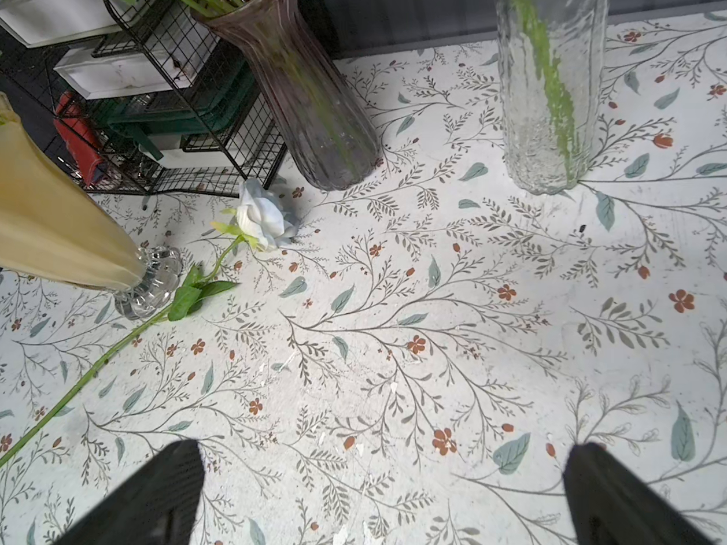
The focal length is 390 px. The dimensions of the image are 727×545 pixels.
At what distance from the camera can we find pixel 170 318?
0.45 metres

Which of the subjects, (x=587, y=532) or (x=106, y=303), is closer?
(x=587, y=532)

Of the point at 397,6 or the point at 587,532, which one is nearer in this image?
the point at 587,532

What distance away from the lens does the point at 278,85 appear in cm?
35.5

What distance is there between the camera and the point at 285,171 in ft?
1.69

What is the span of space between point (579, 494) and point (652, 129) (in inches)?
15.02

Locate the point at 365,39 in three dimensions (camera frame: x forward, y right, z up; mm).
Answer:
(589, 4, 344)

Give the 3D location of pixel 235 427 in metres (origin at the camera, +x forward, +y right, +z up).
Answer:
(0.384, -0.118, -0.133)

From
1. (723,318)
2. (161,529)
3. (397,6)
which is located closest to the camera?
(161,529)

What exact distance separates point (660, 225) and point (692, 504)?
0.19m

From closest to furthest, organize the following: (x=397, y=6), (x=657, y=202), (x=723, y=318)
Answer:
1. (x=723, y=318)
2. (x=657, y=202)
3. (x=397, y=6)

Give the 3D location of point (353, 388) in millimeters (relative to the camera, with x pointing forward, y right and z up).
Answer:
(355, -8, -94)

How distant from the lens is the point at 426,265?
1.243 feet

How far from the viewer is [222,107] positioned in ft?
1.39

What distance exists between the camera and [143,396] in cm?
44.0

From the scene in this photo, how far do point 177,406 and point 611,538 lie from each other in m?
0.42

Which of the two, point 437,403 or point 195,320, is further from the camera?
point 195,320

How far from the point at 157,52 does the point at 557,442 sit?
45.3 centimetres

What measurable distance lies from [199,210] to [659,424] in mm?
541

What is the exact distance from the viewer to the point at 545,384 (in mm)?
298

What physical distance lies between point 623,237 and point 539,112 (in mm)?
129

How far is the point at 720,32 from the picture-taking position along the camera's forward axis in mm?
362

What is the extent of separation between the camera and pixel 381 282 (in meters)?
0.39
